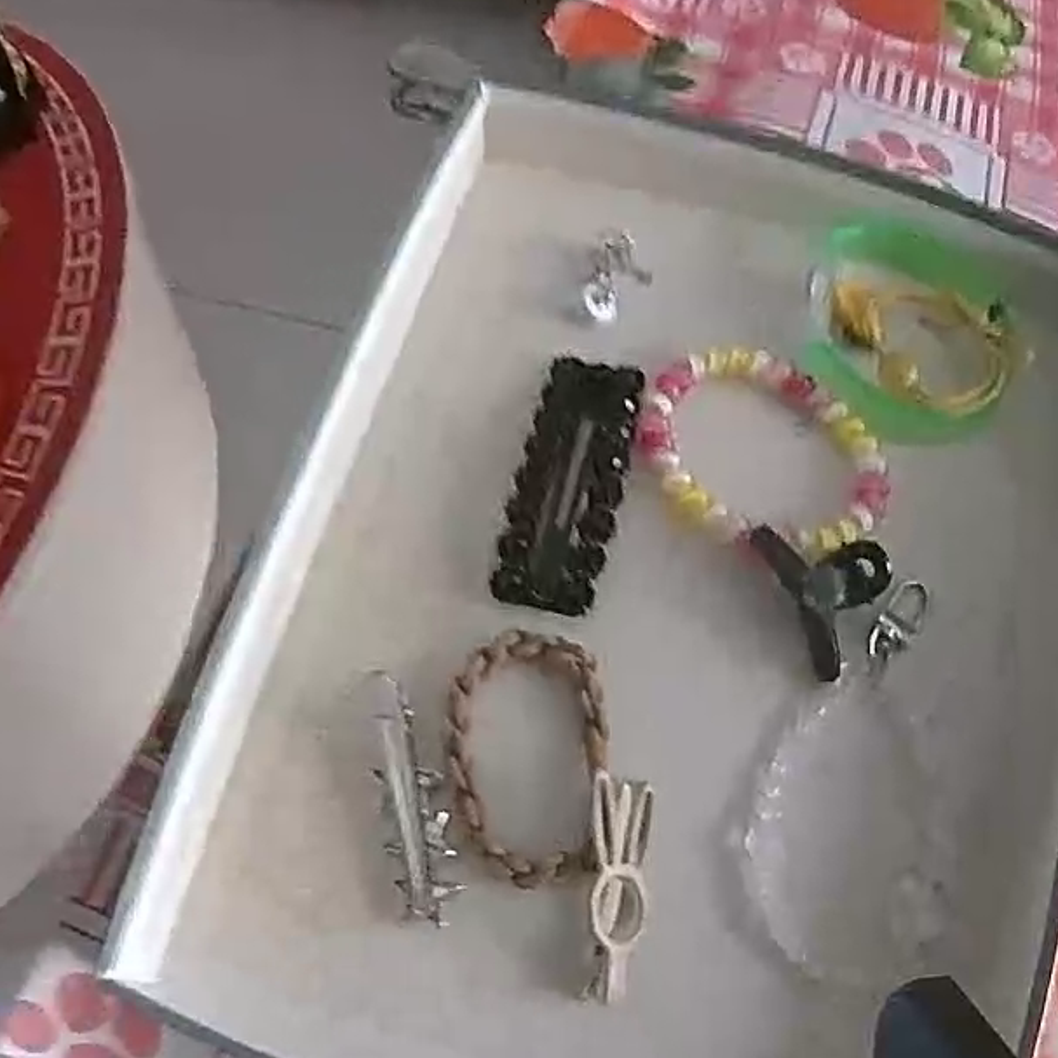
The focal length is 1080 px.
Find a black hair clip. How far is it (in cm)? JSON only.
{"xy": [574, 461], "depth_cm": 28.3}
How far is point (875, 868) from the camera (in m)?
0.251
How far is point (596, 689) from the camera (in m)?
0.266
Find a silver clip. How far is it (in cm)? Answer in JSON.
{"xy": [419, 832], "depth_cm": 25.7}
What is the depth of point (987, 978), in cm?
23.6
